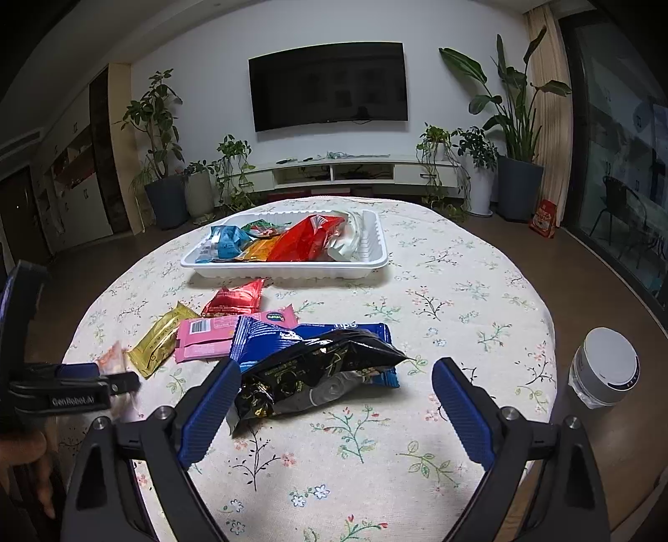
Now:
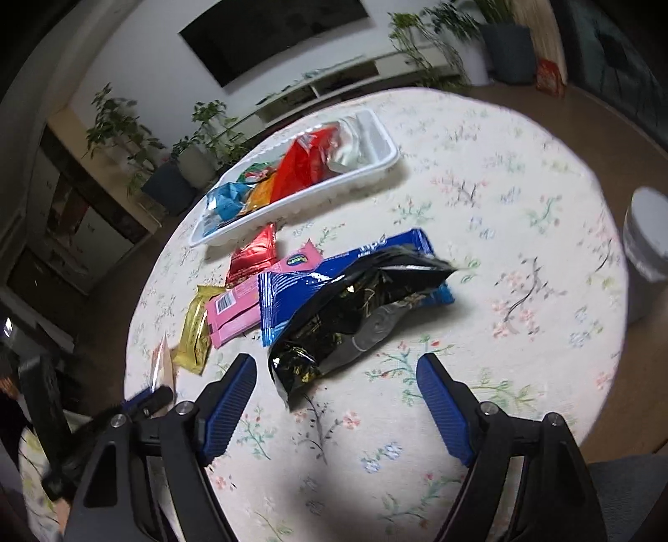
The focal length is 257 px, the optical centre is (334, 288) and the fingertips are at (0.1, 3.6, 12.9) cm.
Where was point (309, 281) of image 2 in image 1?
[285, 336]
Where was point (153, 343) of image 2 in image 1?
[110, 331]
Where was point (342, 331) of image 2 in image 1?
[304, 381]
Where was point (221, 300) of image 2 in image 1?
[196, 323]
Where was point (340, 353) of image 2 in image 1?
[295, 400]
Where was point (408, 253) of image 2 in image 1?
[374, 337]
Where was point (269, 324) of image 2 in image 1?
[237, 360]
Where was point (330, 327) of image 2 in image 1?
[295, 376]
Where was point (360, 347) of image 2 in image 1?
[314, 400]
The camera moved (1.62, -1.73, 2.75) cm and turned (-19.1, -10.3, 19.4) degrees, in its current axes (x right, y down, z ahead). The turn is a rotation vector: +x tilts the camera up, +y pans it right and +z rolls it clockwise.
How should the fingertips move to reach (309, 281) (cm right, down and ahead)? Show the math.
Same point in image 1: (285, 336)
Lens distortion: small
With the camera's turn undone = (285, 336) rotated by (19.1, 10.3, -19.4) degrees = (335, 256)
Parallax in x = 335 - 309 = 26 px
Pixels from centre = 335 - 334 = 1 px
Depth = (focal length * move right - pixels from centre * move ahead) / parallax = (257 * 1.62 - 1 * 2.75) / 26 = (416.34 - 2.75) / 26 = 413.59 / 26 = 15.9 cm
Right of the camera = (x - centre x) * depth / focal length = (309 - 334) * 15.9 / 257 = -1.5 cm
Down from the camera = (y - centre y) * depth / focal length = (281 - 288) * 15.9 / 257 = -0.4 cm
Offset = (right, down, depth) - fingertips = (-1.5, -0.4, 15.9) - (0.1, 3.6, 12.9) = (-1.6, -4.0, 3.0) cm
Between the fingers? no
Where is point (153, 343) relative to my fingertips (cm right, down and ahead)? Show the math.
Same point in image 1: (110, 331)
Lens distortion: too large to triangulate
Depth ≈ 26.1 cm
Right of the camera ≈ -23.0 cm
Down from the camera ≈ 7.0 cm
Offset = (right, down, depth) - fingertips = (-23.0, 7.0, 26.1) - (0.1, 3.6, 12.9) = (-23.1, 3.4, 13.2) cm
Between the fingers? no
